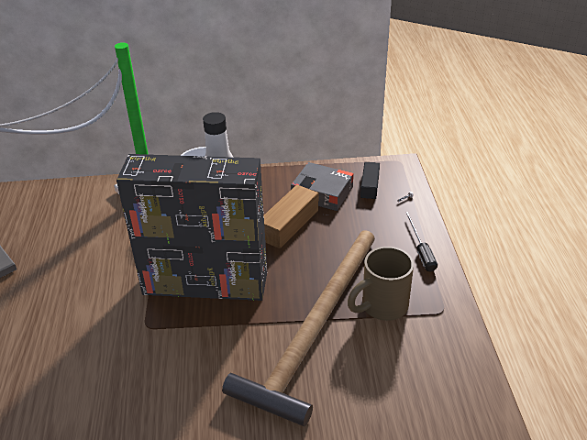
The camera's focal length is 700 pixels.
The mug located at (384,291) — depth? No need to be exact.
93 centimetres

The box located at (326,184) — depth? No need to be exact.
115 centimetres

Point (306,306) — depth? No need to be exact.
99 centimetres

Point (355,258) — depth? No need to be exact.
102 centimetres

